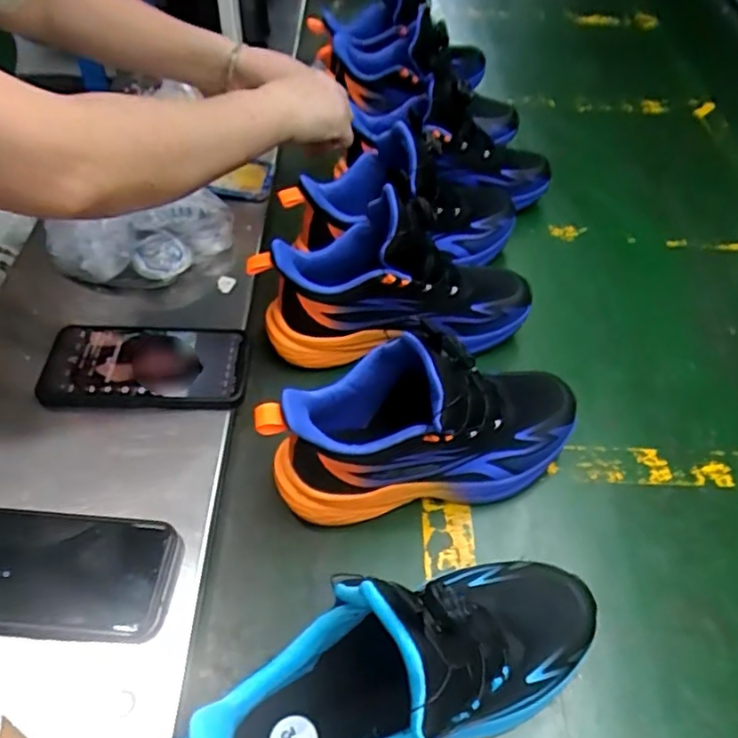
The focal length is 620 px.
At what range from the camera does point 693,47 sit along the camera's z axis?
1.20 m

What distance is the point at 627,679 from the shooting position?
1.355ft

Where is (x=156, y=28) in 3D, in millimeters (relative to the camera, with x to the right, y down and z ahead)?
(-229, -367, 669)

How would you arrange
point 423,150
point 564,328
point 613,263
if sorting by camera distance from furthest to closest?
point 613,263
point 564,328
point 423,150

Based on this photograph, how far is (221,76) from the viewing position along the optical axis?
0.68 meters

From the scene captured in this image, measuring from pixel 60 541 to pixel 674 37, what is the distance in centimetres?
133.2

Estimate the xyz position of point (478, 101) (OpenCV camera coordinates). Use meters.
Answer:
(0.140, -0.340, 0.791)

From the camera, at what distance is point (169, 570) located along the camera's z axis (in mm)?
424

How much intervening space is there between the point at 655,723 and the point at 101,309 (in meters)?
0.58

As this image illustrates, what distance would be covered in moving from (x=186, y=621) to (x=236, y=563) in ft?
0.17

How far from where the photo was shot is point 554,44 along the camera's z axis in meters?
1.04

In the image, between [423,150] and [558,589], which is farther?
[423,150]

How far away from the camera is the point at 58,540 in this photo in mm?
428

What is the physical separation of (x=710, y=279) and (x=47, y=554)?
688 mm

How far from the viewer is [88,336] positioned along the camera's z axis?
0.54 meters

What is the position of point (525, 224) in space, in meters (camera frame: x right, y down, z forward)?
(0.181, -0.167, 0.717)

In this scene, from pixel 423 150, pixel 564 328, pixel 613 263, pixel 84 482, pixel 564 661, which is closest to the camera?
pixel 564 661

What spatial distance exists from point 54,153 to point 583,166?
636 mm

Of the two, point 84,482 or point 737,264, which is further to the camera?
point 737,264

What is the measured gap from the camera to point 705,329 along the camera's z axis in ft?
2.07

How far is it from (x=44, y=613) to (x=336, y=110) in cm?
46.7

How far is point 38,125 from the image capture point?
405 mm
